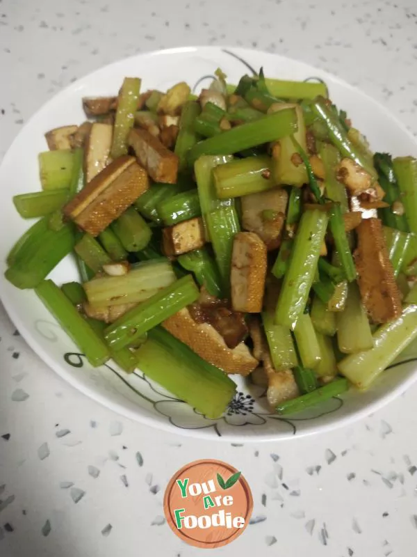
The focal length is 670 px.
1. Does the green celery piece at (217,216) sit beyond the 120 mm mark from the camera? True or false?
true
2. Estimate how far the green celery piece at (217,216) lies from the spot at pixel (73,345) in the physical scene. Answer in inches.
3.1 in
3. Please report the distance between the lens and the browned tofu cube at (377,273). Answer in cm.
27.9 cm
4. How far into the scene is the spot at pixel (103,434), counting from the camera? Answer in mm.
282 mm
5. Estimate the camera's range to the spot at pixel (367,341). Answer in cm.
27.5 cm
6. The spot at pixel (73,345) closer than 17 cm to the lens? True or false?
false
